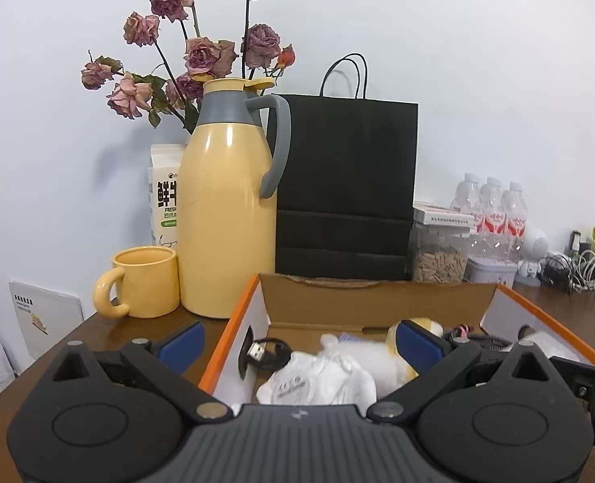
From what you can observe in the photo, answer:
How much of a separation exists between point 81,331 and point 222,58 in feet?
1.369

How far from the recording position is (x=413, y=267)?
0.503 meters

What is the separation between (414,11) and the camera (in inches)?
19.18

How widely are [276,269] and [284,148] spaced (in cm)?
23.8

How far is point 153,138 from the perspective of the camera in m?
0.587

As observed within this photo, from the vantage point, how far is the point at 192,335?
121 millimetres

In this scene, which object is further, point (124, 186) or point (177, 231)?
point (124, 186)

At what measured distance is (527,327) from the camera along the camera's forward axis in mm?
262

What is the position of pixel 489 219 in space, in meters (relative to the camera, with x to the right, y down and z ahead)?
(0.399, -0.048, 0.533)

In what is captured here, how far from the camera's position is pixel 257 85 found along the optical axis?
33.8 cm

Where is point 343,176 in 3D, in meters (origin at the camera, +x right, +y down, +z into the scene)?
(0.076, -0.106, 0.481)

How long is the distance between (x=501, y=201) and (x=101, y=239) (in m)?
0.956

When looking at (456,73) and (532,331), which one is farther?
(456,73)

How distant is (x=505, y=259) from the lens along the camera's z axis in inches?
19.63

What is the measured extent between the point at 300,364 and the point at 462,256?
386 mm

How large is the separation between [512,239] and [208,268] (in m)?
0.604

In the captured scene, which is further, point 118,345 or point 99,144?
point 99,144

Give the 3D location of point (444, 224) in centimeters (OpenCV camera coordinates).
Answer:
(23.1, -2.7, 43.5)

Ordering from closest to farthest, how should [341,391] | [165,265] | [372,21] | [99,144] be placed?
[341,391] → [165,265] → [372,21] → [99,144]

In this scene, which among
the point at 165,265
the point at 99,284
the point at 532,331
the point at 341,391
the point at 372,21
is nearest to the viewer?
the point at 341,391

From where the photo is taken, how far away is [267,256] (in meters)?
0.395

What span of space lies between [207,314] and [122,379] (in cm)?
30.4

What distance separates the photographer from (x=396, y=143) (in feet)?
1.491
